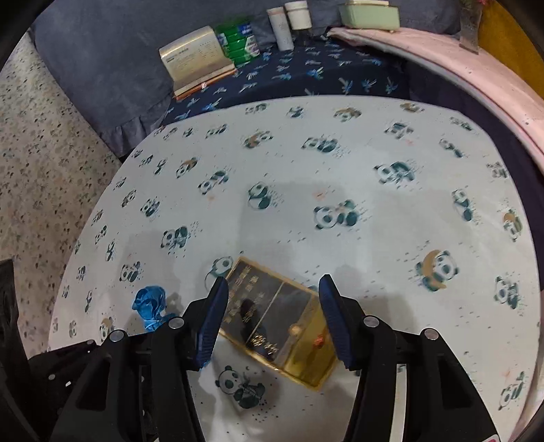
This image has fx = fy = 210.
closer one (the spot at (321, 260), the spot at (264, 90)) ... spot at (321, 260)
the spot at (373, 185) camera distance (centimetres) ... 16.6
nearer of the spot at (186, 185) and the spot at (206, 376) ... spot at (206, 376)
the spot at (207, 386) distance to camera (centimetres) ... 11.5
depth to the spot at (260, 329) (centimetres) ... 12.9
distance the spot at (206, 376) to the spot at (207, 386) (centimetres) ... 0.8
